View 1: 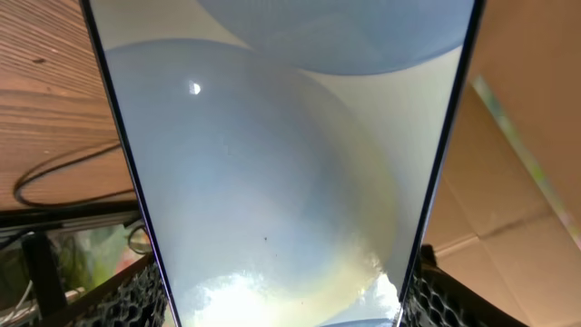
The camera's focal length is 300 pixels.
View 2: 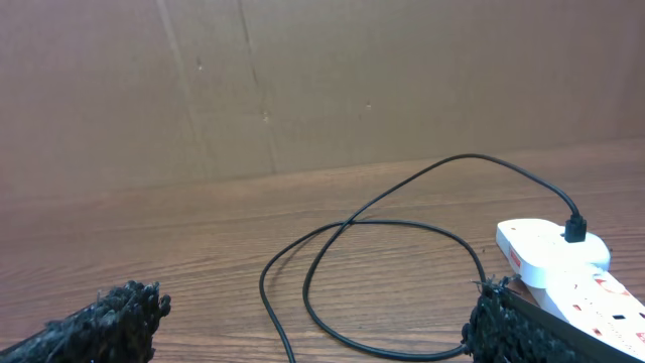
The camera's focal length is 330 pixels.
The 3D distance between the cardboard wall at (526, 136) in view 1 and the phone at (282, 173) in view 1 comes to 38.6 inches.
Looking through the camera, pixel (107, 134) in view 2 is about 26.0 inches away.
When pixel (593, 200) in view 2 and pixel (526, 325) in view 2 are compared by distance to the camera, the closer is pixel (526, 325) in view 2.
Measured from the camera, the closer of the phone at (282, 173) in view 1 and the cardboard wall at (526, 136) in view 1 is the phone.
